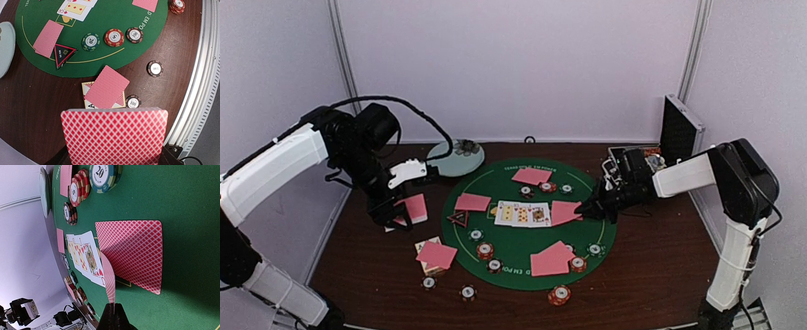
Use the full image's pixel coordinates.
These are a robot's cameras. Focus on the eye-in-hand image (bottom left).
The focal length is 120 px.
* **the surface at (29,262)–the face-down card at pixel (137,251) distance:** 31 inches
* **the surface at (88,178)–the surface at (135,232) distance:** 3 inches
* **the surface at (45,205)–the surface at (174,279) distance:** 19 inches
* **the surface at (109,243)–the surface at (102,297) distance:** 5 inches
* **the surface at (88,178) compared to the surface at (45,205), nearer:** the surface at (88,178)
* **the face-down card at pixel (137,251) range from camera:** 4 inches
